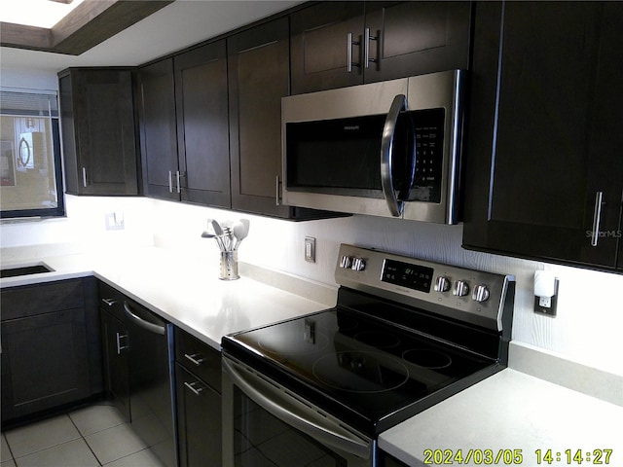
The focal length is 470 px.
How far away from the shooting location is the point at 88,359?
2.81m

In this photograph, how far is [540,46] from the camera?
40.3 inches

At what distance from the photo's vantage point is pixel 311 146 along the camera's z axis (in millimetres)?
1580

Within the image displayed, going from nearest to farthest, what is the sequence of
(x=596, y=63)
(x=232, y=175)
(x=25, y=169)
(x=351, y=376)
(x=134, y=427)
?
(x=596, y=63), (x=351, y=376), (x=232, y=175), (x=134, y=427), (x=25, y=169)

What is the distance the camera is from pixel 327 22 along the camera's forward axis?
1515 mm

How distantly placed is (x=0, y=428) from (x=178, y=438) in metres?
1.27

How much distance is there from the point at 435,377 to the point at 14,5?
244 cm

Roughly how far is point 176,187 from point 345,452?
176 cm

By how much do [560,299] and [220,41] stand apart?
1.68m

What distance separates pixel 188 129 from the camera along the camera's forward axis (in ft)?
7.74

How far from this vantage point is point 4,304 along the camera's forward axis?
252 cm

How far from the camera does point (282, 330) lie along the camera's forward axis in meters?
1.74

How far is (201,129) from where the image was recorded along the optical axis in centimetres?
225

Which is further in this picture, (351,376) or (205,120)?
(205,120)

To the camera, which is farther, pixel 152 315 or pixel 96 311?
pixel 96 311

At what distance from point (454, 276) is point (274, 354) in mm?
634

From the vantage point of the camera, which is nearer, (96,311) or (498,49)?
(498,49)

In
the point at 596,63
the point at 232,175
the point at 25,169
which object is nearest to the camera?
the point at 596,63

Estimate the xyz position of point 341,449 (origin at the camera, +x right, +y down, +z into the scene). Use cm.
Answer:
(8, 55, 119)

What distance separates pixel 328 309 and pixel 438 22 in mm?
1174

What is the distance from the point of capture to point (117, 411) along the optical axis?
111 inches

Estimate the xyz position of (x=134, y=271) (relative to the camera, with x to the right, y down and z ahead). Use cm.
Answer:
(-102, 22, 271)

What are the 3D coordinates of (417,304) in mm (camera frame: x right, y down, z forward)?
(369, 247, 1640)
